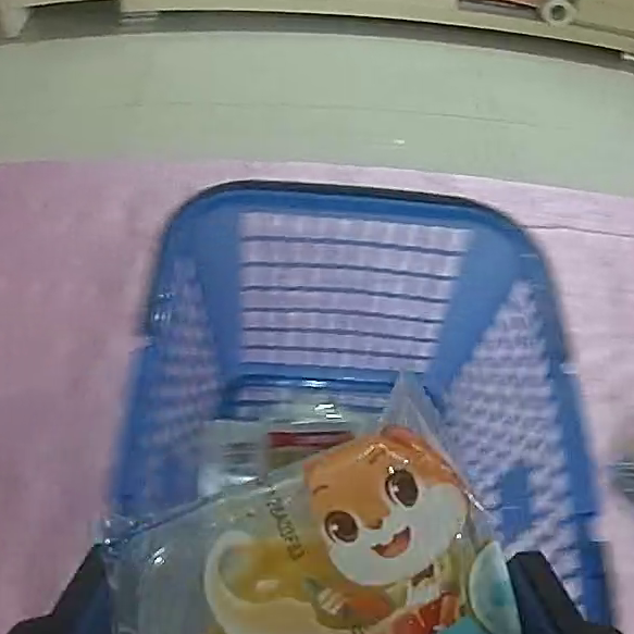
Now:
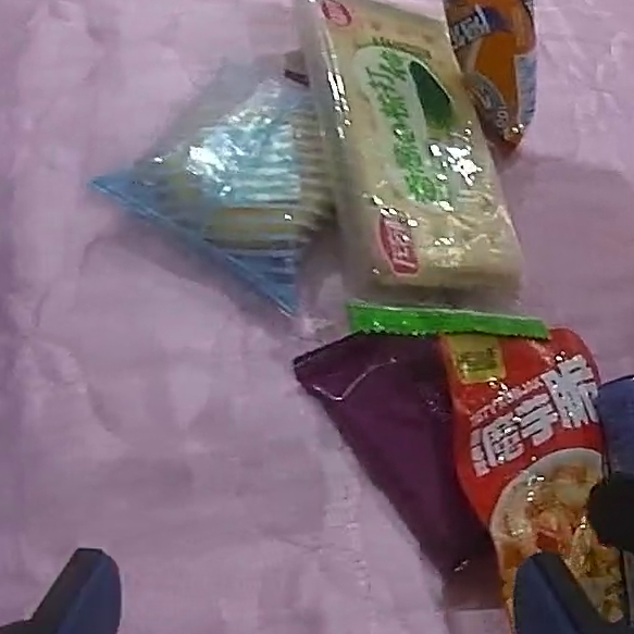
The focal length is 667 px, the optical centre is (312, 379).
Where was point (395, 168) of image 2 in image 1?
out of view
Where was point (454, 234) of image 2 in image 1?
out of view
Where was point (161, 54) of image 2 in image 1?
[612, 390]
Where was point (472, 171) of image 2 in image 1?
out of view
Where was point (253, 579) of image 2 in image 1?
out of view
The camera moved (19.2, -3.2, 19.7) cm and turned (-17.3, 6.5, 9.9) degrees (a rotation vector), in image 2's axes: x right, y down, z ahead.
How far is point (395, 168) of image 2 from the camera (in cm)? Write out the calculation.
Match in image 1: out of view, so can't triangulate
Depth: about 17.8 cm
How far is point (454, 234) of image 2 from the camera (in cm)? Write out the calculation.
Match in image 1: out of view, so can't triangulate
Depth: about 18.0 cm
